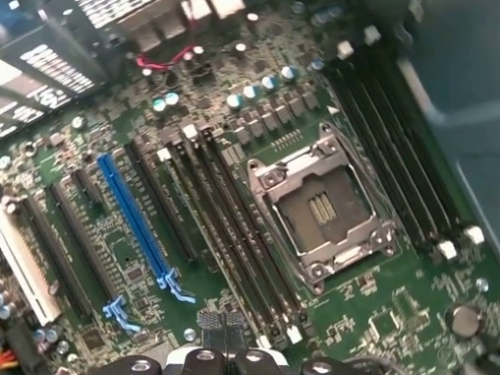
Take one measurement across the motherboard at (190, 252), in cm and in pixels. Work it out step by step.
Real size ≈ 30.8 cm
Edges: (32, 333), (426, 133)
Size in the image = √((426 - 32)² + (333 - 133)²) = 442 px
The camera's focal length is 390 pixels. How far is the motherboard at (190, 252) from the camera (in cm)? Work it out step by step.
Depth = focal length · real size / size in the image = 390 · 30.8 / 442 = 27.2 cm
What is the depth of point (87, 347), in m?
0.271
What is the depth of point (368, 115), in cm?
26.5
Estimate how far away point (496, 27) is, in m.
0.184
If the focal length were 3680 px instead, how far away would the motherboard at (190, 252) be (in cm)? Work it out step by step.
Depth = focal length · real size / size in the image = 3680 · 30.8 / 442 = 256.4 cm
